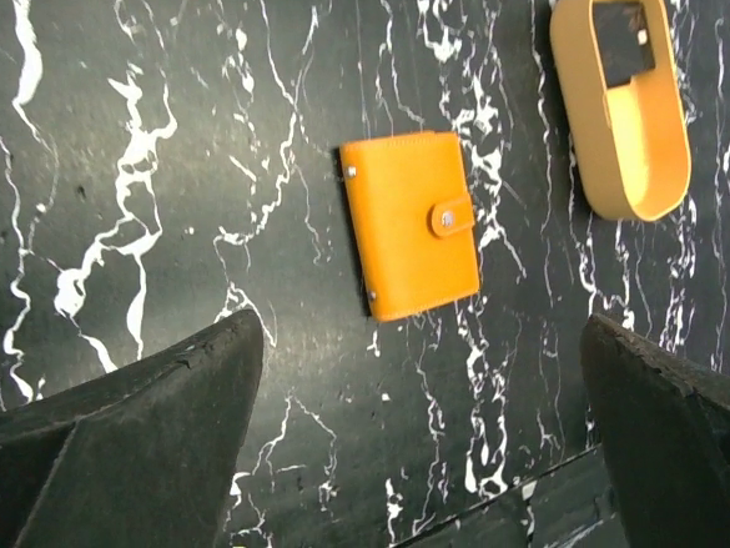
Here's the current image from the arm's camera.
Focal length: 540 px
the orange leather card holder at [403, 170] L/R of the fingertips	Left
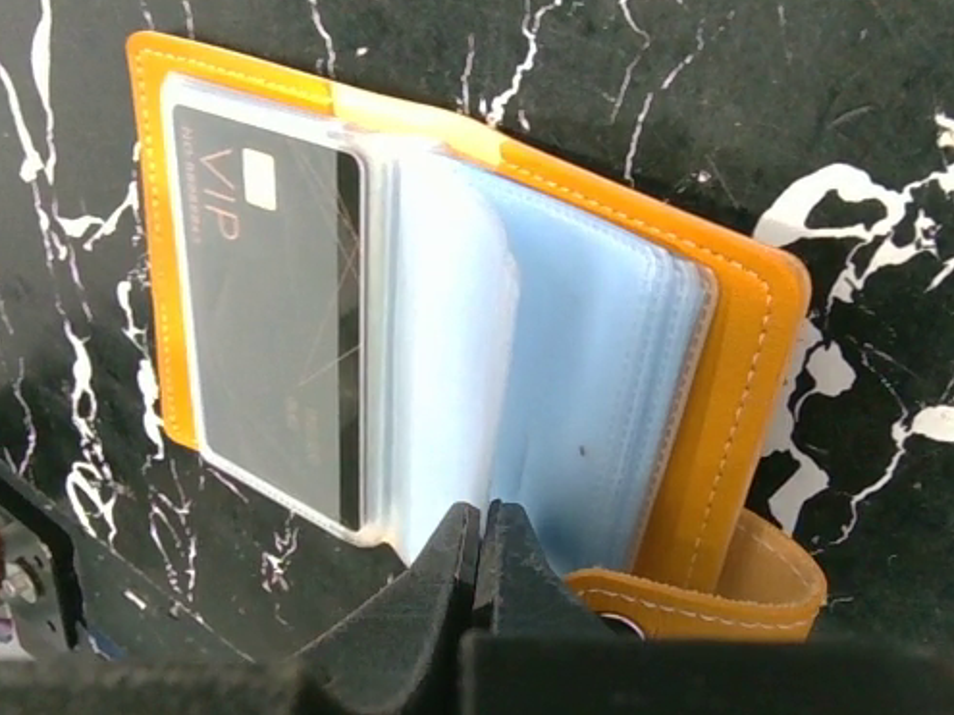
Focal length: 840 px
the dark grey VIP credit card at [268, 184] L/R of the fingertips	Left
